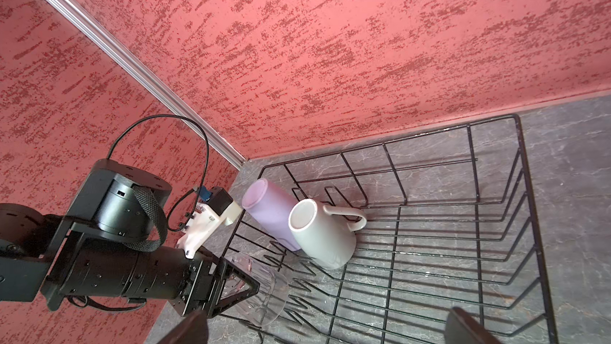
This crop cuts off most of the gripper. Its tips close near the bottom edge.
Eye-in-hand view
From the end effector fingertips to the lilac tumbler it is 0.328 meters.
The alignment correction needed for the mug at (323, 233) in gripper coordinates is 0.002 meters left and 0.130 meters down.
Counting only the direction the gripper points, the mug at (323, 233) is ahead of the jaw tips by 0.229 meters.
